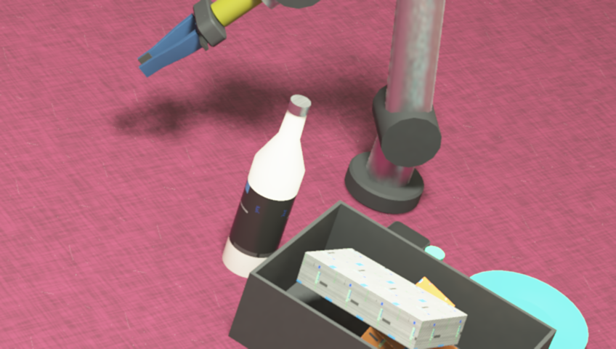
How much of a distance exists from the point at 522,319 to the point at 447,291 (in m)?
0.124

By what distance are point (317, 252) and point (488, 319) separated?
0.904ft

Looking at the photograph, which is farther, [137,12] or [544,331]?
[137,12]

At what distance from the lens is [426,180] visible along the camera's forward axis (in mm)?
3592

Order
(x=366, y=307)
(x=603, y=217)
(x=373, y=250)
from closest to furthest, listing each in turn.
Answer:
(x=366, y=307)
(x=373, y=250)
(x=603, y=217)

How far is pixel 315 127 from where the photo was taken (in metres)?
3.626

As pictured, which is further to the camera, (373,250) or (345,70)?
(345,70)

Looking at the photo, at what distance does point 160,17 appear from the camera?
3.766 m

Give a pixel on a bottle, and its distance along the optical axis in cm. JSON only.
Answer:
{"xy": [268, 194], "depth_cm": 316.4}

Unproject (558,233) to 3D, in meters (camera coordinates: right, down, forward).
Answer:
(0.409, 0.097, 3.575)

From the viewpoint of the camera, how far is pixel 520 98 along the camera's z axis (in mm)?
3884

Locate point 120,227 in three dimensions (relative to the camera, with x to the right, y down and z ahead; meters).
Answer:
(-0.280, 0.079, 3.265)

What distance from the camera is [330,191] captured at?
3.490 meters

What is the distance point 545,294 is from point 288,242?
0.485 metres

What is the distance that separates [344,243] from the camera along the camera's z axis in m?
3.286

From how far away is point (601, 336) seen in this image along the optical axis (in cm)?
338.2

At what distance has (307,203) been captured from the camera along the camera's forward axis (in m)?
3.446

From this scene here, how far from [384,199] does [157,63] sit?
0.434 m
